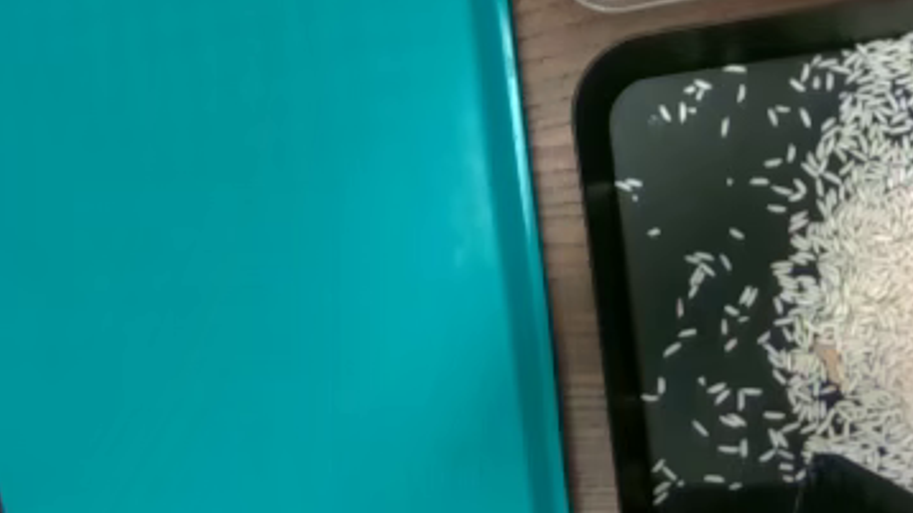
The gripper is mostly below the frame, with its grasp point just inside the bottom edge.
[INFO] the teal tray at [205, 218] separation from fingertips (inches): 11
